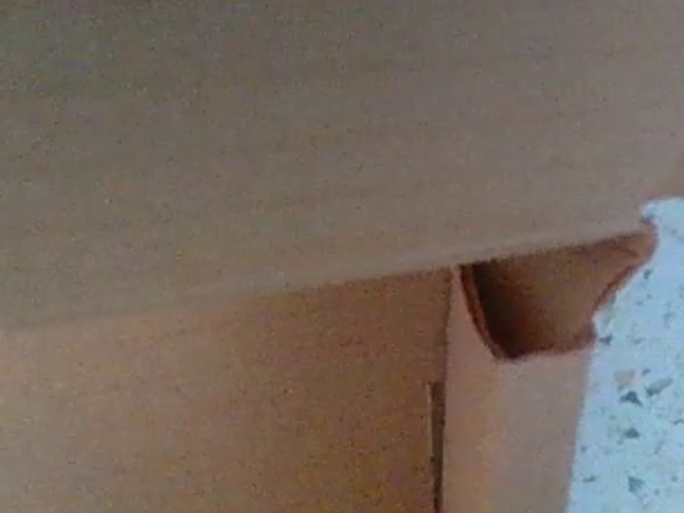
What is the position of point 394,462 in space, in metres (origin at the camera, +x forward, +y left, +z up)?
(0.097, -0.006, -0.023)

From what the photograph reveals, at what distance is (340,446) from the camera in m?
0.094

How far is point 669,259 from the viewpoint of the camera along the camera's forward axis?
10.1 centimetres

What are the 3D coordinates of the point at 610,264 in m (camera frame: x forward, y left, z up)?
(0.051, -0.016, 0.000)

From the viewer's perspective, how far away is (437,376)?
0.310 ft

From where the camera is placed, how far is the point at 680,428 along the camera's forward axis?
0.110m

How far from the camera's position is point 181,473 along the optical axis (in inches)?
3.58

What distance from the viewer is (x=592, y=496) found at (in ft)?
0.356

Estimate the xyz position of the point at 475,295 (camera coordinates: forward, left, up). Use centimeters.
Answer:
(5.8, -0.9, -0.3)

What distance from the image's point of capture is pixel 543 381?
49mm

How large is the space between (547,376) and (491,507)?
0.035ft

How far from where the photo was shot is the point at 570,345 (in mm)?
49

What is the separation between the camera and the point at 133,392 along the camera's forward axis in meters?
0.087
